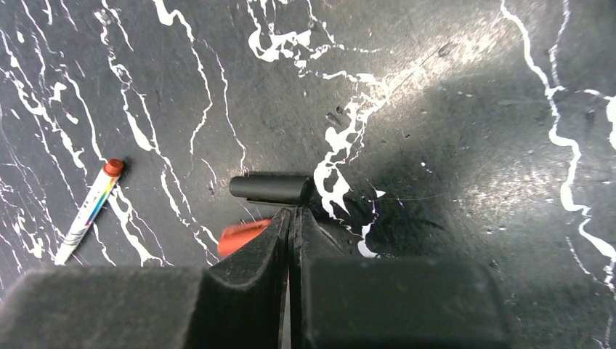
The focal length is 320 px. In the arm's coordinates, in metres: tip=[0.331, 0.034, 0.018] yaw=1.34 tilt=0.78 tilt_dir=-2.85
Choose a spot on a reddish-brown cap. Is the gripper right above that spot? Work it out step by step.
Reddish-brown cap: at (114, 165)
Where the gripper would land: (298, 209)
Gap right in the picture ≈ -0.123 m
Gap up in the picture ≈ 0.013 m
Picture right, in the arm's axes = (cos(yaw), sin(yaw)) = (cos(1.34), sin(1.34)) = (0.229, 0.973)
Picture up, in the arm's axes = (-sin(yaw), cos(yaw)) = (-0.973, 0.229)
Move = gap right · picture right + gap up · picture up = -0.123 · (0.229, 0.973) + 0.013 · (-0.973, 0.229) = (-0.041, -0.117) m
Target = tip + move = (0.331, 0.034) + (-0.041, -0.117) = (0.290, -0.083) m
Length of the move = √((-0.041)² + (-0.117)²) = 0.124 m
Lined up (within 0.02 m)? 0.124 ≥ 0.02, so no
